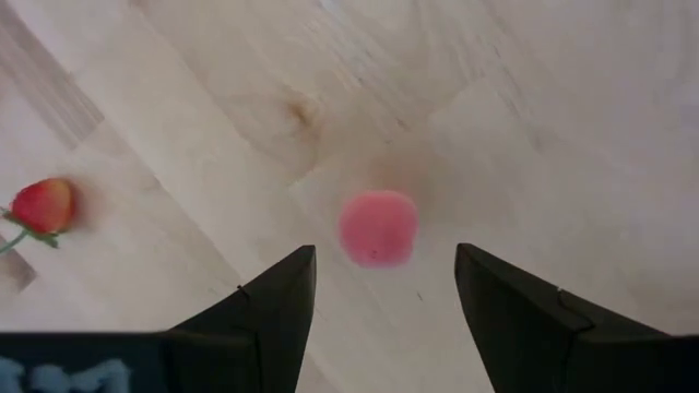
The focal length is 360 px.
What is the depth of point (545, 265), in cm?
15.2
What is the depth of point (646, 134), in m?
0.13
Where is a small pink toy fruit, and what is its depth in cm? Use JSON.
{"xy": [379, 214], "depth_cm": 14.5}
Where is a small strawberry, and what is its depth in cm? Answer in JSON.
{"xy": [42, 207], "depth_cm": 16.1}
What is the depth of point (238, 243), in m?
0.17
